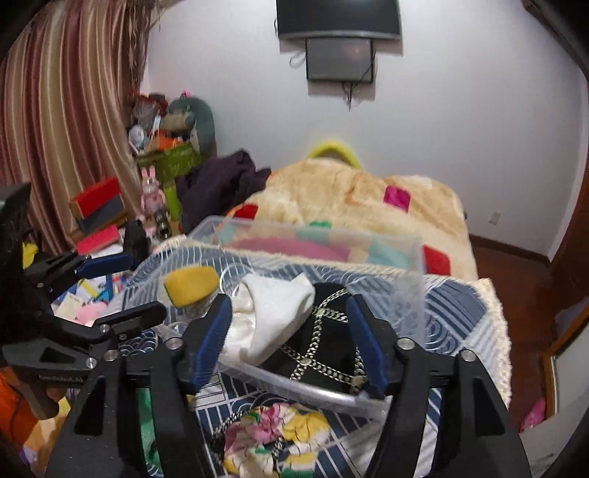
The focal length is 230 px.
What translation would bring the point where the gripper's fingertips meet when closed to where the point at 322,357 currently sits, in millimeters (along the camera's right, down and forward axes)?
(27, 54, 37)

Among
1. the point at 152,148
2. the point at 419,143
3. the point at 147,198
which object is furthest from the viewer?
the point at 152,148

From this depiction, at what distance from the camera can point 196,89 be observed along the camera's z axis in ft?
4.48

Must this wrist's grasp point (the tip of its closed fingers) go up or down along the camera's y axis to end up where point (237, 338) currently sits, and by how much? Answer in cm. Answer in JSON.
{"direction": "down", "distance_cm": 3.3}

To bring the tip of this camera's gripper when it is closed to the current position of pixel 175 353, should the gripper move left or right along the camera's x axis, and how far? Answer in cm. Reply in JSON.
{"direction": "left", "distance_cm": 4.1}

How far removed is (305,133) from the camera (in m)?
1.37

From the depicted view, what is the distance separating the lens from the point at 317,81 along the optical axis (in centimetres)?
112.5

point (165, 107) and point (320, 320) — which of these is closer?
point (320, 320)

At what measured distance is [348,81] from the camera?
1.03 metres

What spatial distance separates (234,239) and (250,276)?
10.7 centimetres

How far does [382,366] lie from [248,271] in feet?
0.81

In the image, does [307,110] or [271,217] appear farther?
[307,110]

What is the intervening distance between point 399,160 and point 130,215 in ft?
5.31

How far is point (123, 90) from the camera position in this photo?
1.19 metres

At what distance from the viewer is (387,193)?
0.62 meters

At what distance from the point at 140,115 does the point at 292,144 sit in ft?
4.38

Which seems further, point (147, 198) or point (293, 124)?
point (293, 124)

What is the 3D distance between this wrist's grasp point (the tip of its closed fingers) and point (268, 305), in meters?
0.04

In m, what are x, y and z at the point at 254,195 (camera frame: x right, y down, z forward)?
(-0.104, -0.153, 0.703)

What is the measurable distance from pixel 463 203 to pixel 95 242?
2.06m

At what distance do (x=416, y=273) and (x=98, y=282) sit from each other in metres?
0.90

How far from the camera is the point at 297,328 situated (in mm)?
172

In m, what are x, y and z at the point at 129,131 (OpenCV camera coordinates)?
(-1.315, -0.936, 1.373)

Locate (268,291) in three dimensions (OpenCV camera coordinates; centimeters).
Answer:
(-1.6, 3.9, 18.4)

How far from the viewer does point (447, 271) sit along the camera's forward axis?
0.41 meters

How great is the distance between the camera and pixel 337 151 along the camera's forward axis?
1344mm

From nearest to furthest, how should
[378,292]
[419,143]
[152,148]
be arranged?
[378,292] < [419,143] < [152,148]
